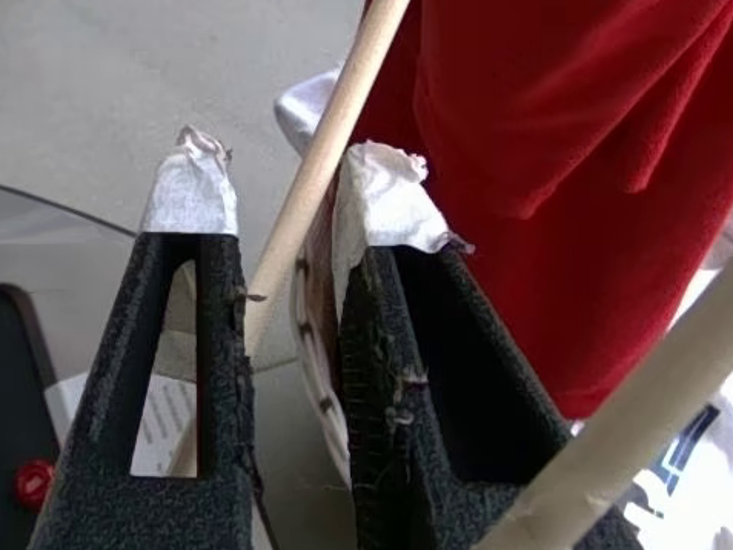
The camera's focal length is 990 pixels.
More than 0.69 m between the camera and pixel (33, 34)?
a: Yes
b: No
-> a: Yes
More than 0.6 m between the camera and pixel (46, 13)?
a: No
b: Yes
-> b: Yes
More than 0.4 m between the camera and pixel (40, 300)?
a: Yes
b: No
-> a: Yes
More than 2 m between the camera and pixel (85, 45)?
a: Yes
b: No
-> b: No
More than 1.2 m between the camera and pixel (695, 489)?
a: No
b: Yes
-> a: No
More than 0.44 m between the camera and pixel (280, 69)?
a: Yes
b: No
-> a: Yes
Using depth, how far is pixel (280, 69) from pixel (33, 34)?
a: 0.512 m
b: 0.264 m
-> b: 0.264 m
